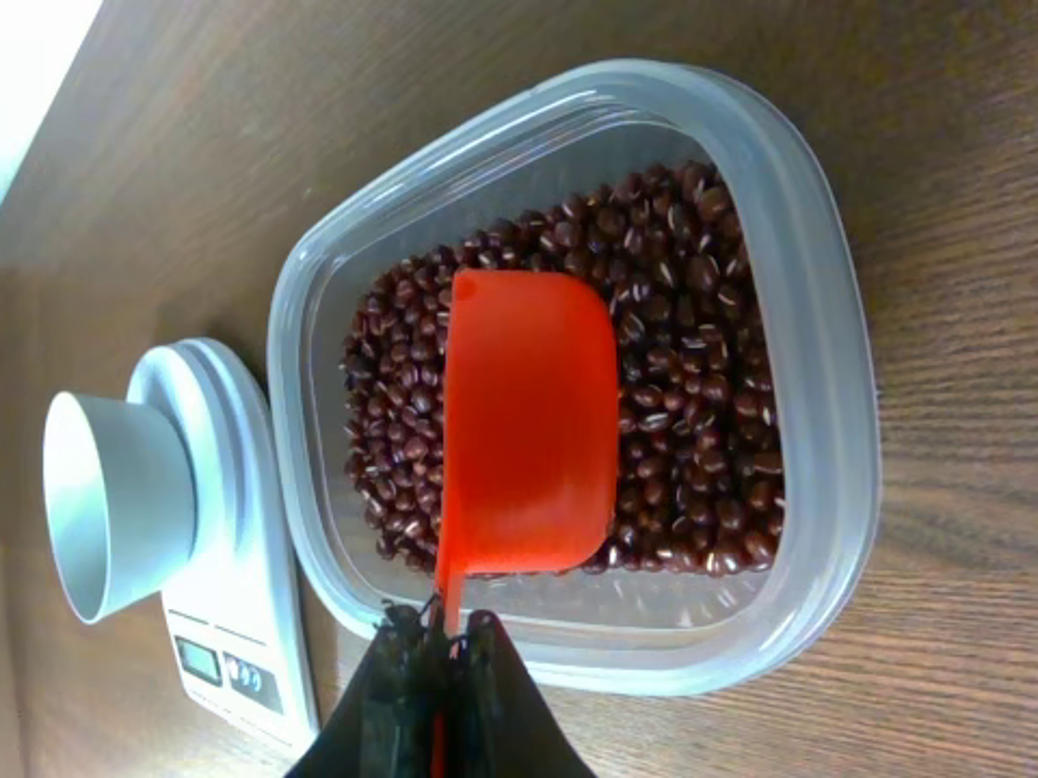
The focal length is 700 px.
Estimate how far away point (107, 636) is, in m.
0.64
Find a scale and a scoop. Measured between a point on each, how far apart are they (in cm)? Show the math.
Scale: at (232, 612), depth ≈ 37.3 cm
Scoop: at (530, 474), depth ≈ 10.5 cm
Offset across the image ≈ 16.8 cm
Depth offset = 37.3 - 10.5 = 26.8 cm
Total distance = √(offset across the image² + depth offset²) = √(16.8² + 26.8²) = 31.6 cm
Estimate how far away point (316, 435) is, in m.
0.22
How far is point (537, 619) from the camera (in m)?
0.16
